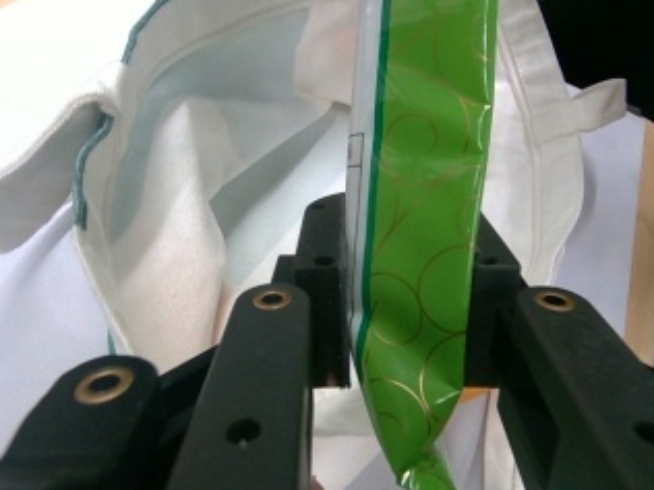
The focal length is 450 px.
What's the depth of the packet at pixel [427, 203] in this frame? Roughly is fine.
3 inches
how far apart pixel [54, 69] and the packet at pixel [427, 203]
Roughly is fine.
14 inches
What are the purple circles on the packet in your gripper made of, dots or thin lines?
The circles are gold rather than purple, and they are drawn as thin lines.
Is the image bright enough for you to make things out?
Yes, the scene is brightly lit and things are easy to make out.
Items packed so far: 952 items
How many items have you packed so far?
You have packed 952 items so far.
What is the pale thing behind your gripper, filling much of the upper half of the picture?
It is an open white fabric bag.
